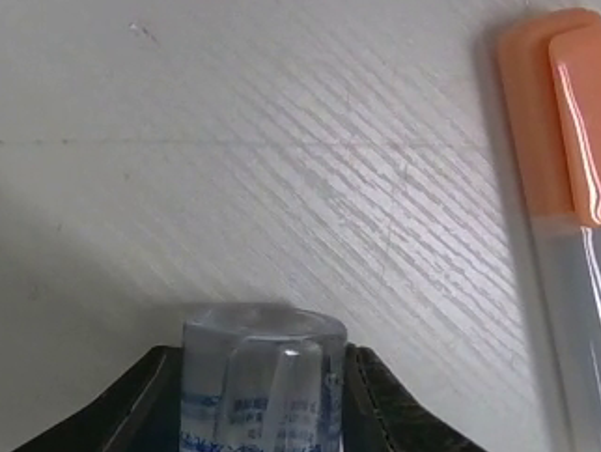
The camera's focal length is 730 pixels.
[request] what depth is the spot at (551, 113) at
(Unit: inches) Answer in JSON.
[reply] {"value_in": 6.0}
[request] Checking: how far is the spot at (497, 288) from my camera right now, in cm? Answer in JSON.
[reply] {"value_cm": 16.8}
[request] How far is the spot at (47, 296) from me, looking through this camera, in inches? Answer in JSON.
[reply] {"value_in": 5.6}
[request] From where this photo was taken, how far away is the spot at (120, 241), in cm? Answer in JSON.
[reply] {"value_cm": 14.4}
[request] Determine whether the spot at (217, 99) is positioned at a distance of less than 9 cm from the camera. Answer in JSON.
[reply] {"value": false}
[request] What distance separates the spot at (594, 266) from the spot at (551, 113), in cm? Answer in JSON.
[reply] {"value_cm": 3.5}
